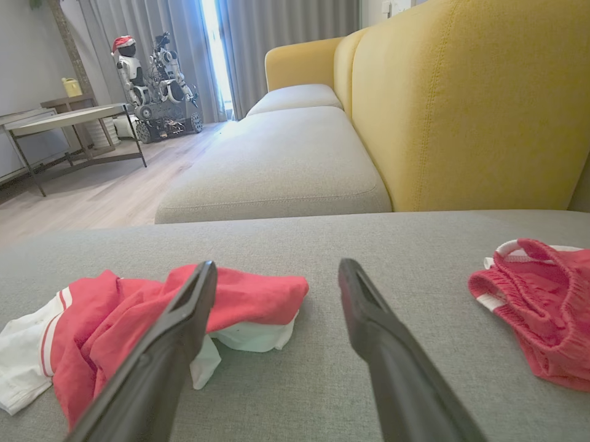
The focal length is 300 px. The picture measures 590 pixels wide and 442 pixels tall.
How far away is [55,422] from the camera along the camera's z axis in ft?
0.71

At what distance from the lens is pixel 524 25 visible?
47.6cm

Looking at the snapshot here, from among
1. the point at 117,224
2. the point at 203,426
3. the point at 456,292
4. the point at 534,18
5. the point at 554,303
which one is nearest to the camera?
the point at 203,426

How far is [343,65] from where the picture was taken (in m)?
1.91

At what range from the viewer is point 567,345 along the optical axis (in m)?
0.20

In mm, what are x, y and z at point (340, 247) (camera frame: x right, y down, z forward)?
(58, 35, 394)

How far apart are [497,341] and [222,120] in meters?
4.00

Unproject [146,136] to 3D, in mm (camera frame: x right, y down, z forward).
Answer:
(-1617, -922, 3252)

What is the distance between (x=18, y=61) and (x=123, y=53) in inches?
42.12

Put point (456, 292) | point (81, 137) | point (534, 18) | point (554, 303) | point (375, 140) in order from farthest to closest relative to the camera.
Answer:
point (81, 137) → point (375, 140) → point (534, 18) → point (456, 292) → point (554, 303)

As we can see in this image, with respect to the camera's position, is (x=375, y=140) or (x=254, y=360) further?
(x=375, y=140)

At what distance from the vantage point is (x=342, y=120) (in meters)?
1.28

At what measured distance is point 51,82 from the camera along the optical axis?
284.5cm

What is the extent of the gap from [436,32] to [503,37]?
0.10 metres

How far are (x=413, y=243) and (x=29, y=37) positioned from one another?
3829mm

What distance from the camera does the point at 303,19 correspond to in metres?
3.40

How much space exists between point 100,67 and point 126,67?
0.52 m

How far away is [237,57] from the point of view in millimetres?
3579

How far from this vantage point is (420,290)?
12.25 inches

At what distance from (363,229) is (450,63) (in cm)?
31.0

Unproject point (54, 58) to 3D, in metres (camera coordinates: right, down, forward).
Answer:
(-2.401, -1.635, 2.902)

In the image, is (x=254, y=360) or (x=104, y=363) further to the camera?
(x=254, y=360)

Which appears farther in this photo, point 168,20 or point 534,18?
point 168,20
